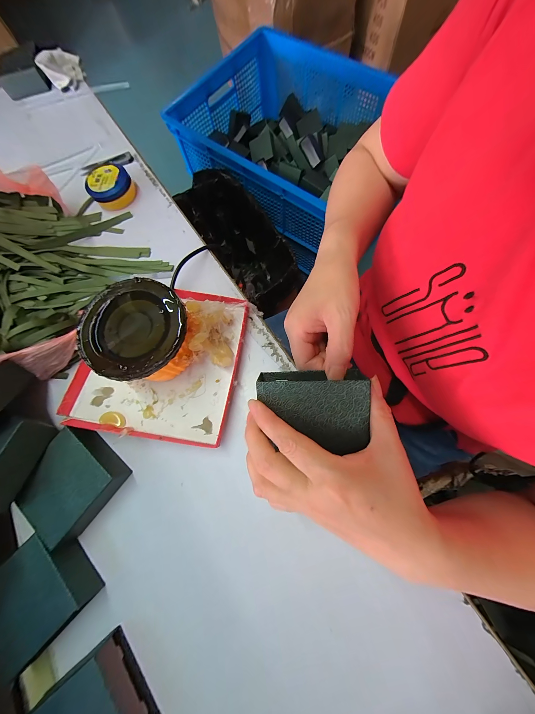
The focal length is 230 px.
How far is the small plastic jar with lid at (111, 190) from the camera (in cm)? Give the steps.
Edges: (97, 167), (125, 208)
Physical size ≈ 8.4 cm
Size in pixels = √((125 - 97)² + (208 - 167)²) = 50 px
Distance = focal length · physical size / size in pixels = 230 · 8.4 / 50 = 38.6 cm
